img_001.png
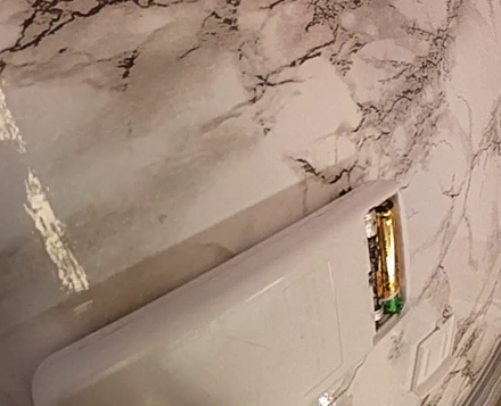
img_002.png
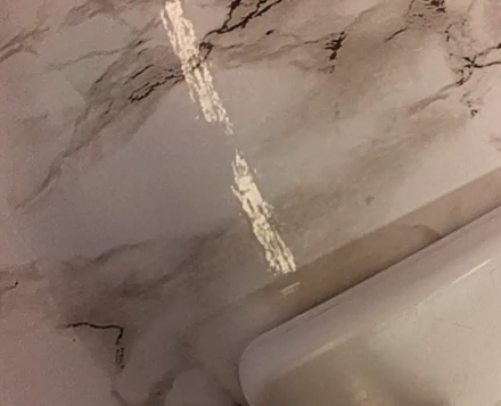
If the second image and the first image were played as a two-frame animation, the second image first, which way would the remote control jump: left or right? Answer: left
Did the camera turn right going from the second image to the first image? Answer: yes
